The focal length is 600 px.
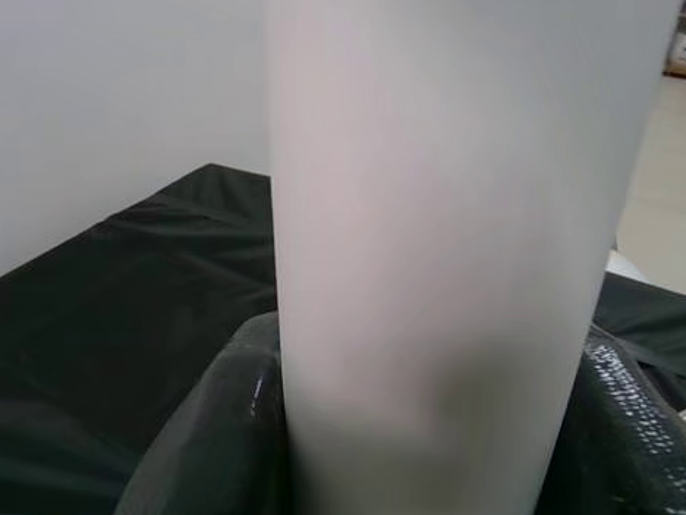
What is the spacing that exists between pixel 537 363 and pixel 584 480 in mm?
15

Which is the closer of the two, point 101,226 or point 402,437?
point 402,437

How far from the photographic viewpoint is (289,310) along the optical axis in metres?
0.062

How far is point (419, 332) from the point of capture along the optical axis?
2.17 inches

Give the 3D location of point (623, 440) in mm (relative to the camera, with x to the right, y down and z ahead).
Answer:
(28, 19, 59)

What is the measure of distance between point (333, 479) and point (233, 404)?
1.4 cm

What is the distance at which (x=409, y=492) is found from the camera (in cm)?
6.2

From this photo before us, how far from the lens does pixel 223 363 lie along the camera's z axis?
0.227ft

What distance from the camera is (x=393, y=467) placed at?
61 millimetres

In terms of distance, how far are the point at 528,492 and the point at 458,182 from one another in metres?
0.036

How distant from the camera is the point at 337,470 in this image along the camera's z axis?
0.208ft

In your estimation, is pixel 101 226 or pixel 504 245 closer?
pixel 504 245

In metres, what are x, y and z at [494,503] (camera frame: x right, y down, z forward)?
(0.016, 0.027, 0.063)

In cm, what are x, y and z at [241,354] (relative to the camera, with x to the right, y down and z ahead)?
(-1.2, 1.1, 7.0)

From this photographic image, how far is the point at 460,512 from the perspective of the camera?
2.47 inches

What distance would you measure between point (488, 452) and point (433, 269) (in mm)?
21

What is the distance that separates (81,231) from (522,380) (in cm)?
64.4

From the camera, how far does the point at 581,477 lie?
0.061 meters

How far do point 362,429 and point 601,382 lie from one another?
28 mm

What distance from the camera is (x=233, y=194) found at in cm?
65.4

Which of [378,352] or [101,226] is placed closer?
[378,352]
